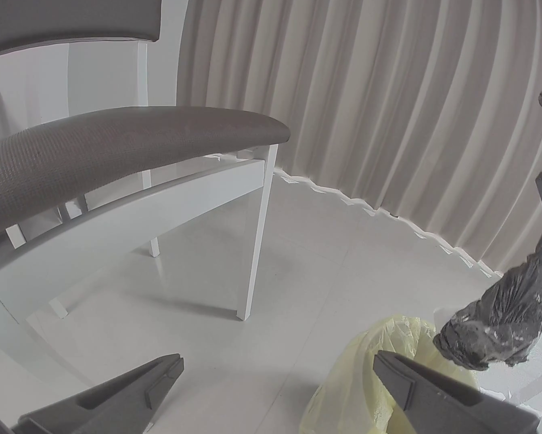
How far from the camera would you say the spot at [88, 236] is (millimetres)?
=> 108 millimetres
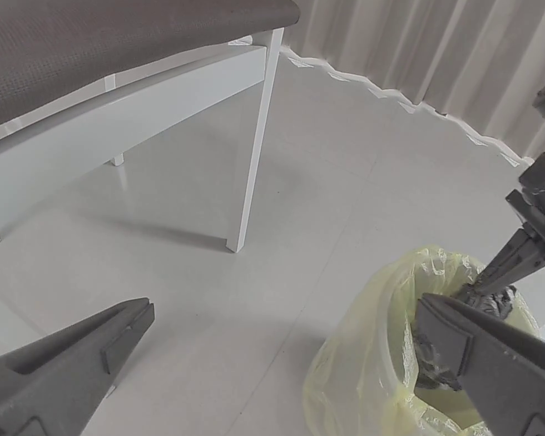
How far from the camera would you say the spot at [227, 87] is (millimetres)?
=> 249 millimetres
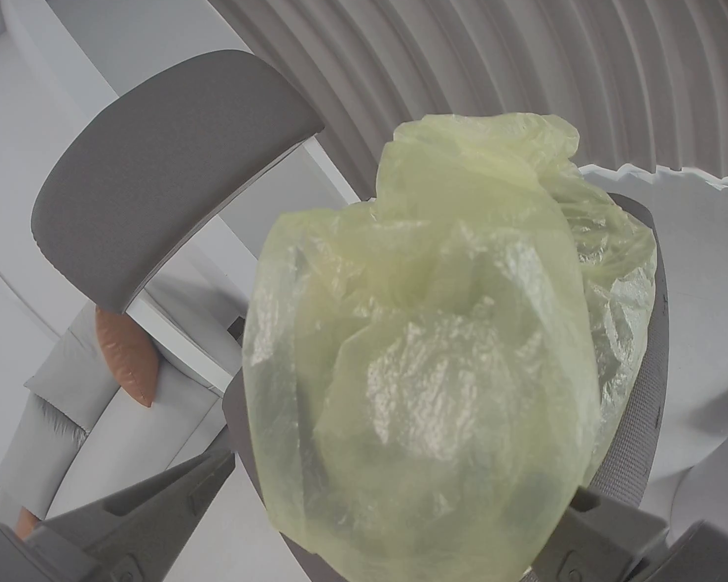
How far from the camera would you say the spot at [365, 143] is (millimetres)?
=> 1589 millimetres
